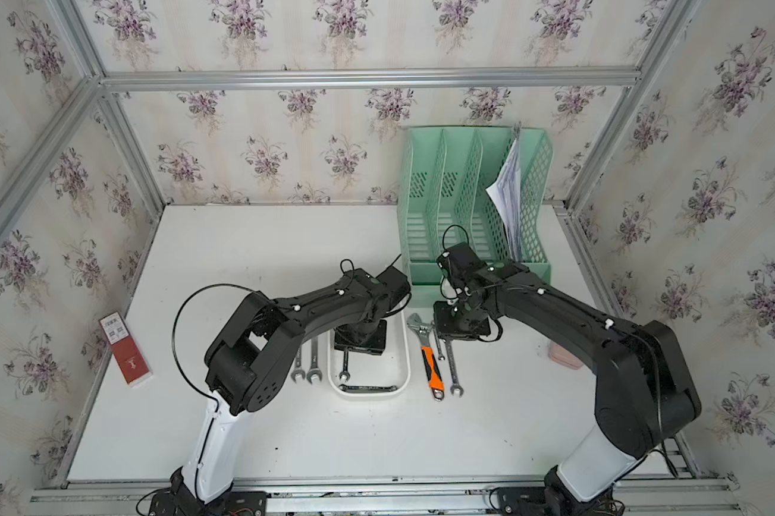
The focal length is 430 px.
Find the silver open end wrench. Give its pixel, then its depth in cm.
(456, 387), 89.4 cm
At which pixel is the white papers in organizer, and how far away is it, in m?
(505, 189), 0.883 m
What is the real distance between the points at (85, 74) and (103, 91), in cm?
4.4
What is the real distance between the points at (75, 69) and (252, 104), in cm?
36.6
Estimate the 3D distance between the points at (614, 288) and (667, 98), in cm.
46.4
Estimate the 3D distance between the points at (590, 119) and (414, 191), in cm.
46.1
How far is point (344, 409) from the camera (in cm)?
86.9
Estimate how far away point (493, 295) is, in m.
0.637
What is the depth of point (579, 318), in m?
0.528
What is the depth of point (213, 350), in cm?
55.7
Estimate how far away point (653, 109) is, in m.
0.971
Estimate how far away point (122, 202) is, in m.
1.097
